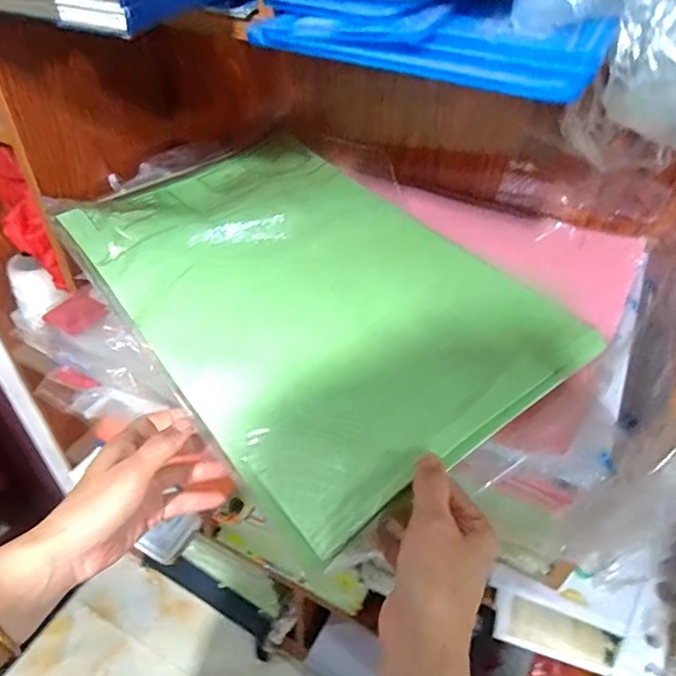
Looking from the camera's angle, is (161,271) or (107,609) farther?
(107,609)

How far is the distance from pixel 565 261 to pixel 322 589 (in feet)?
2.362

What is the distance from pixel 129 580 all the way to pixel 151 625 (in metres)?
0.124

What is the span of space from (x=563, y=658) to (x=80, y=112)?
892 millimetres

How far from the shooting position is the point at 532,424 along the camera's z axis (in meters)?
0.411

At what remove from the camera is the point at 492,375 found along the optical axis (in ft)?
1.378

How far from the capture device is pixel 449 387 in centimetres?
41.4

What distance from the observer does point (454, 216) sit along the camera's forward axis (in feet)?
2.071

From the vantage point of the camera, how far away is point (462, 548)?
0.309m

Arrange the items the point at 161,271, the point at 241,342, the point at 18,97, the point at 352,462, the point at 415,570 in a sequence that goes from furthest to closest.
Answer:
the point at 18,97 → the point at 161,271 → the point at 241,342 → the point at 352,462 → the point at 415,570

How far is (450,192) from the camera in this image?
26.26 inches

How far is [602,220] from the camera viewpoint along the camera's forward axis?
60.6 centimetres

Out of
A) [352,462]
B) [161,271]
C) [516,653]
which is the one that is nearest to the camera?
[352,462]

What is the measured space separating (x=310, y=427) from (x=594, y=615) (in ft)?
1.674

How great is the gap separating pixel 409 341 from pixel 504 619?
1.410 ft

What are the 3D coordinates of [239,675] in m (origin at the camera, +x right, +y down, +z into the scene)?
(-0.233, 0.802, 1.261)

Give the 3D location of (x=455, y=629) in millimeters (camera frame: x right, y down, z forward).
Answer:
(62, 155, 286)

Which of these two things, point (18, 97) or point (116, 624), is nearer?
point (18, 97)

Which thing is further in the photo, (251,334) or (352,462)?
(251,334)

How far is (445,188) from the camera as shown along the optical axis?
667 mm

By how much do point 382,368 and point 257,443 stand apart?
0.375 feet

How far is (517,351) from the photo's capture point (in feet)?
1.444

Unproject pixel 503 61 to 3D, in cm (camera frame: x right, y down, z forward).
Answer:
(8.5, -14.2, 28.9)
